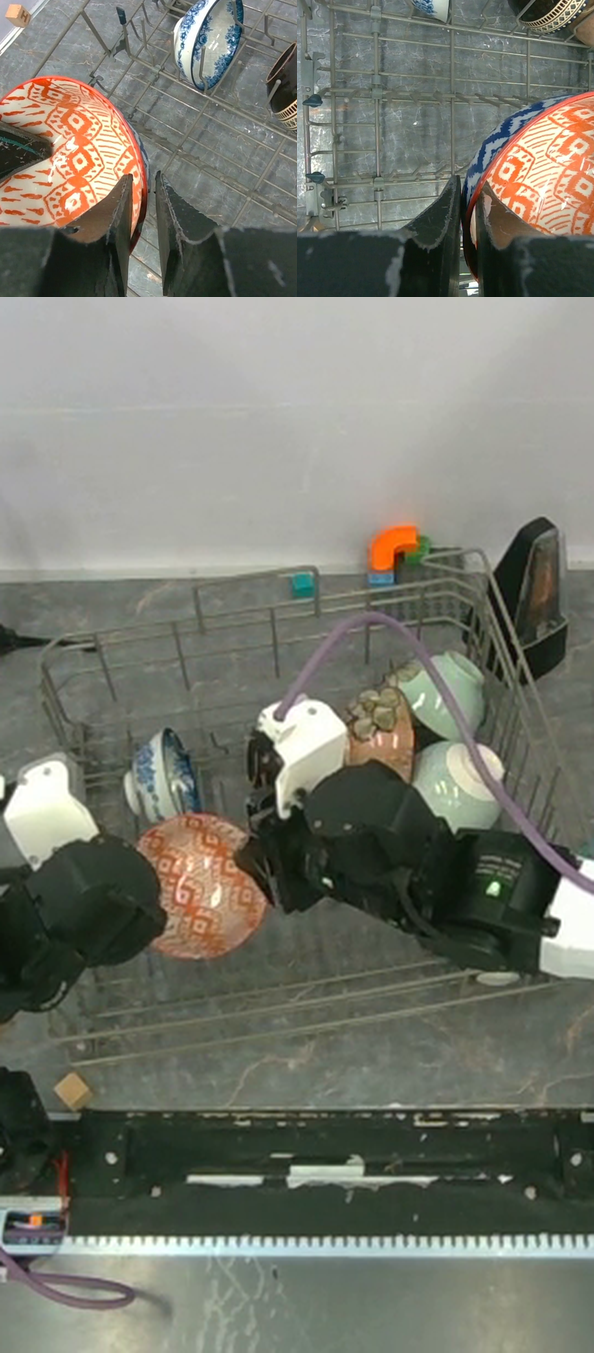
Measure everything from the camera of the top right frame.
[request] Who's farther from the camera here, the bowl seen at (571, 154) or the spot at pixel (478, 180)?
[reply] The bowl seen at (571, 154).
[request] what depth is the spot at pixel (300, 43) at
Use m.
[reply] About 0.317 m.
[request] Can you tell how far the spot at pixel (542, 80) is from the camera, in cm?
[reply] About 40.3 cm.
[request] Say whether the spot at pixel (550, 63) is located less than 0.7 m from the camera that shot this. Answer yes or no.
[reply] Yes.
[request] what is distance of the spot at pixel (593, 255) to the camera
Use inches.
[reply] About 1.2 in.
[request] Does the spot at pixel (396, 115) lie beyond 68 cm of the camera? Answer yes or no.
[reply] No.
